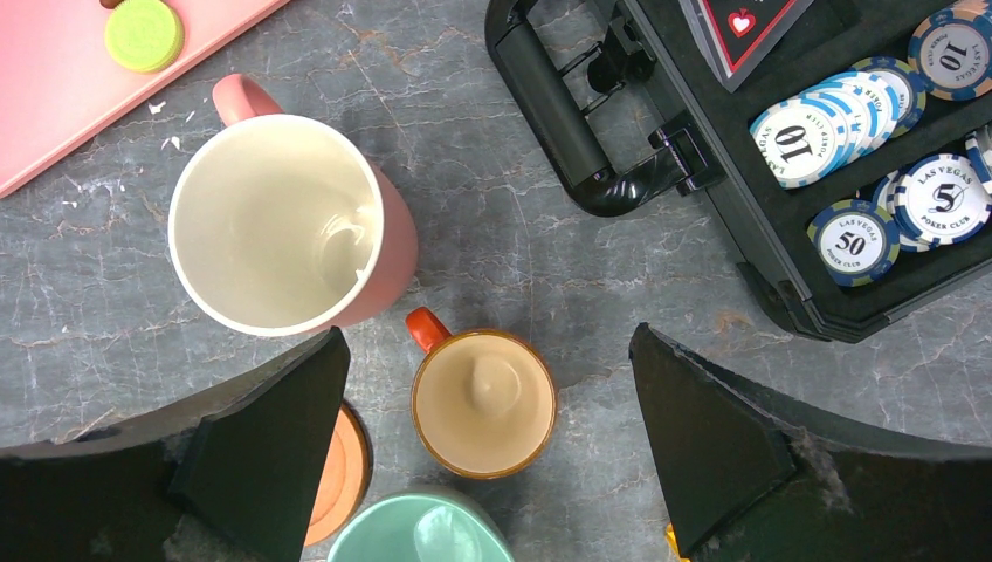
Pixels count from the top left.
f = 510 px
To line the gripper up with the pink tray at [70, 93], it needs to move ten inches left.
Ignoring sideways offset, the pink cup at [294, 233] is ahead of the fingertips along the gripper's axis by four inches.
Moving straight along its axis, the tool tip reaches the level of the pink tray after eight inches.
